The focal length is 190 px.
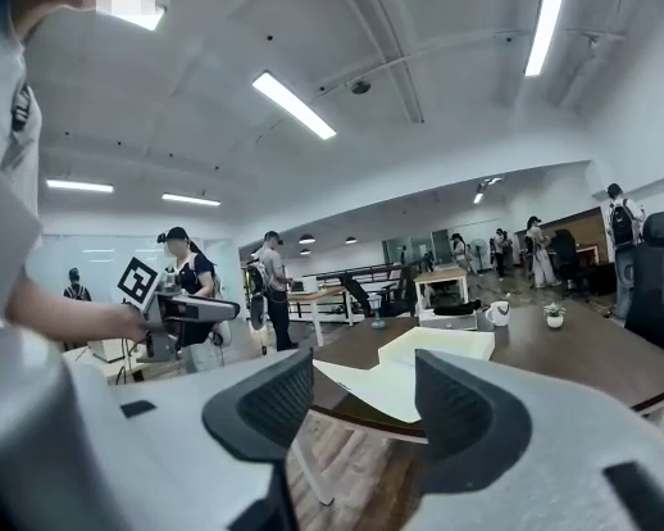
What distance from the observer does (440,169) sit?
2.517 m

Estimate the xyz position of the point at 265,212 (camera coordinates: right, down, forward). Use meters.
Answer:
(-1.661, -1.302, 4.666)

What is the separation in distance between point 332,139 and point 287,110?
1.879 meters

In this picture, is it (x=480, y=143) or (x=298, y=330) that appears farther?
(x=298, y=330)

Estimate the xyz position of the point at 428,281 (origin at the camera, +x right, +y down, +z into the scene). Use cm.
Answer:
(140.9, 24.7, 259.8)

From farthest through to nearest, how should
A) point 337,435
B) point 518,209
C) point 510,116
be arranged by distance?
point 518,209 → point 510,116 → point 337,435

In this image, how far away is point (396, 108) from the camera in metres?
2.501

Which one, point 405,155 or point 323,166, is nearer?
point 405,155

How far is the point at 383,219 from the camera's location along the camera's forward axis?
16.537ft

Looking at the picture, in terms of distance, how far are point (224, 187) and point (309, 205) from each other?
101.52 inches

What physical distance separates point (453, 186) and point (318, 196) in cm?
252.4

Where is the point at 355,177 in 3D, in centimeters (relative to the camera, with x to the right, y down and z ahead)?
(40.7, -161.5, 332.2)

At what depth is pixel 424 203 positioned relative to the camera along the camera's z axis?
189.84 inches

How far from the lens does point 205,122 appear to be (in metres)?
2.487

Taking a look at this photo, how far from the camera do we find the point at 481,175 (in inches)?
85.37

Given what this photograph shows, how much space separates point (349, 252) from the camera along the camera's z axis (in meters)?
5.530

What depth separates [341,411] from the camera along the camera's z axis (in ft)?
1.395

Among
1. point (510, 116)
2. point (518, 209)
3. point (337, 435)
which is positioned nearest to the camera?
point (337, 435)

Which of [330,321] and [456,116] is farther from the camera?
[330,321]

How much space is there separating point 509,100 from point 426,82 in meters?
1.482

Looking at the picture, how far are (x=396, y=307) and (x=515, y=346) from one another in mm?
2115

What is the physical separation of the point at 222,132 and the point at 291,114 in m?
1.926

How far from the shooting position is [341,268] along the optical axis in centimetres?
569.1
